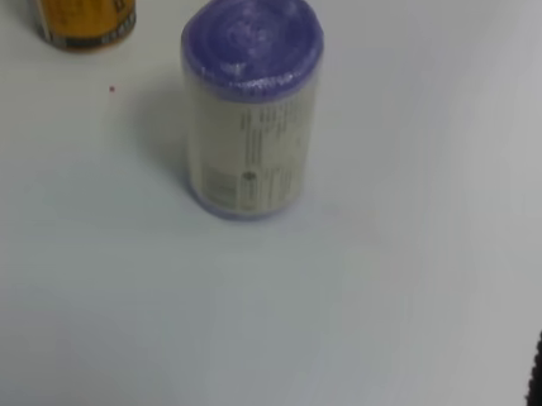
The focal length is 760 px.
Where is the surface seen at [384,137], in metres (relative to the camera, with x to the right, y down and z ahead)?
(0.060, -0.035, 0.414)

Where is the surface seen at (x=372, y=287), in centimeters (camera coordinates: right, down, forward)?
(4.8, 4.0, 36.4)

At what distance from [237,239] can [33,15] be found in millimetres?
178

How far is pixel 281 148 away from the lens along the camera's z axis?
335 mm

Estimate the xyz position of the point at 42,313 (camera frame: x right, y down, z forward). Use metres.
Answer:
(-0.106, 0.051, 0.349)

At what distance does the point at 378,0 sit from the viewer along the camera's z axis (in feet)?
1.545

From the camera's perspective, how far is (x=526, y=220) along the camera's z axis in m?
0.388

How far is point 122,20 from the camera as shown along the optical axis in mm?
428

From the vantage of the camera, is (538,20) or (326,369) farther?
(538,20)

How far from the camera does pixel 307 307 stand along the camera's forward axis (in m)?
0.357

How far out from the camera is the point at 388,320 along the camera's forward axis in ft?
1.167

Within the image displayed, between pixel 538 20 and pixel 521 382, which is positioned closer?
pixel 521 382

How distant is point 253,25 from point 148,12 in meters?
0.170

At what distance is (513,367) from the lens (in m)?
0.346

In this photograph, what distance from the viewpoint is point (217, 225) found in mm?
379

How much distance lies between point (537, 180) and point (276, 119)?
15.9 cm

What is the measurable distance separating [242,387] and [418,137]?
0.550 ft

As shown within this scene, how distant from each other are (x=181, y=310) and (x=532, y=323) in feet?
0.523

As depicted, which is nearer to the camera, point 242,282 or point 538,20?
point 242,282

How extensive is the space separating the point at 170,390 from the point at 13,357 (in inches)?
2.87

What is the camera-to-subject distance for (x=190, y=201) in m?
0.386
